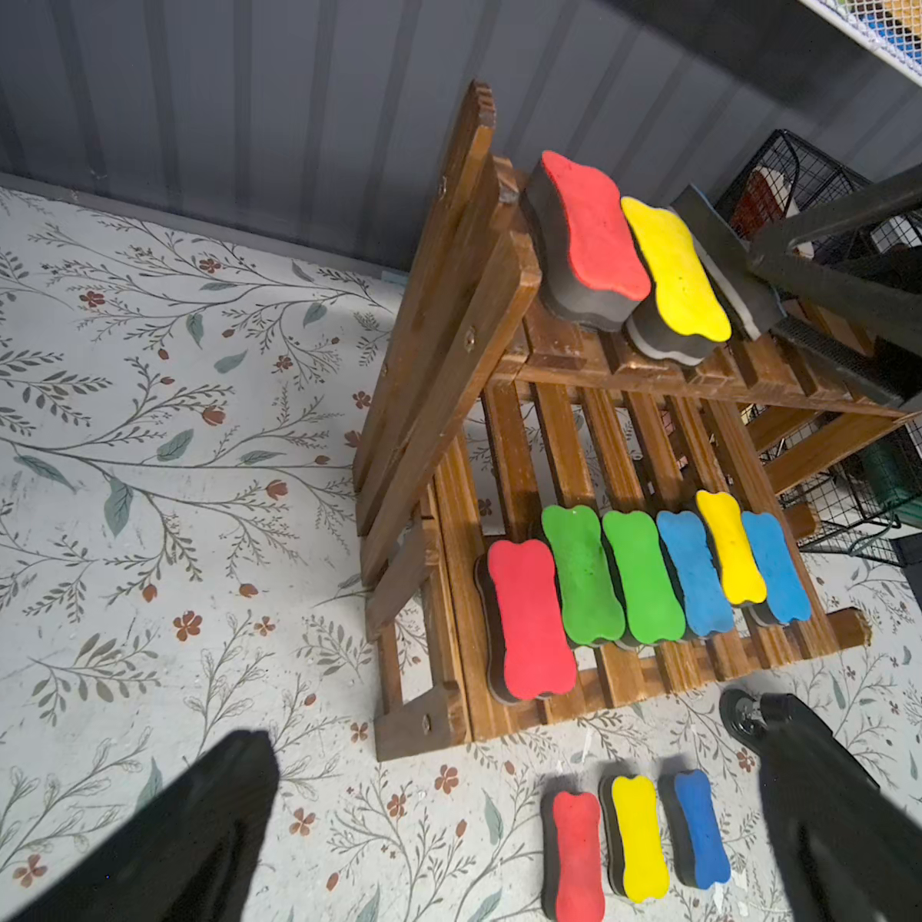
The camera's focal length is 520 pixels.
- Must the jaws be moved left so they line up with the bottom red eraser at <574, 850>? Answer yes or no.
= No.
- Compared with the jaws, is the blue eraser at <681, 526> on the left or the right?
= right
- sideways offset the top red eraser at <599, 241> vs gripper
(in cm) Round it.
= 3 to the right
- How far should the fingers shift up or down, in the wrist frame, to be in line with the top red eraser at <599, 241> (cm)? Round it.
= 7 up
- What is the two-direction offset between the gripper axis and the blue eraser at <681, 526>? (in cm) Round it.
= 10 to the right / 9 down
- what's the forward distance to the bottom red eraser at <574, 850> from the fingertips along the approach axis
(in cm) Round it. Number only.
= 14
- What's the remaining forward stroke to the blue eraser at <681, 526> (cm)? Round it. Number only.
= 20
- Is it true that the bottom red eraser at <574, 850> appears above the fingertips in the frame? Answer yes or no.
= No.
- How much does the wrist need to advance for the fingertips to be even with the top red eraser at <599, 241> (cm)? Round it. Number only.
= 14
